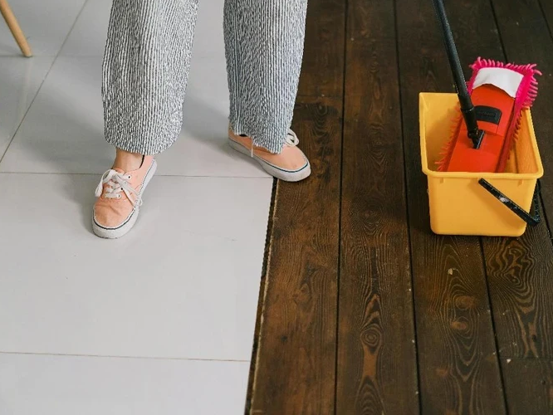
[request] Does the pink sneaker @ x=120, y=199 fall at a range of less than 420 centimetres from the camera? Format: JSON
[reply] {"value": true}
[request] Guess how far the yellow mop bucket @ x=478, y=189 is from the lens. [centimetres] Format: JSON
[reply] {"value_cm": 236.5}
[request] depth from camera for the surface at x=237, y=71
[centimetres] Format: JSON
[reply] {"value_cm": 257.5}
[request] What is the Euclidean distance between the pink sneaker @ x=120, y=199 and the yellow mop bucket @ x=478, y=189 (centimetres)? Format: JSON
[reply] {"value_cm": 71.0}
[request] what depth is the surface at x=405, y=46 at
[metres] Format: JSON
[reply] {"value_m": 3.110}
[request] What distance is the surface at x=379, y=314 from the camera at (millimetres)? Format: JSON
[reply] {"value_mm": 2322}
